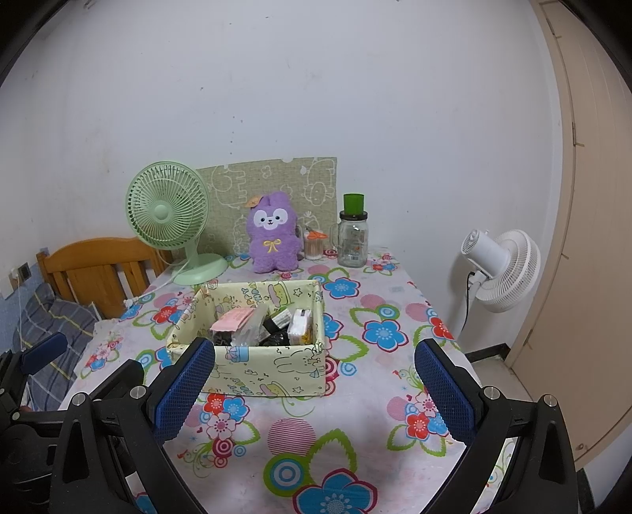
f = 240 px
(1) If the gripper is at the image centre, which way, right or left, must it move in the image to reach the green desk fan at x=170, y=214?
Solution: left
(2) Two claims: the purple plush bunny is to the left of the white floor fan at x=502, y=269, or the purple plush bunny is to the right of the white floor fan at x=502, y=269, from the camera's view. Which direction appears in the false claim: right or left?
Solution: right
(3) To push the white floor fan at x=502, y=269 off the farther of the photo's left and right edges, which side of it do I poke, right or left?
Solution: right
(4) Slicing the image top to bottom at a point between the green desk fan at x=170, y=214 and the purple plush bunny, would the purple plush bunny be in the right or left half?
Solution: right
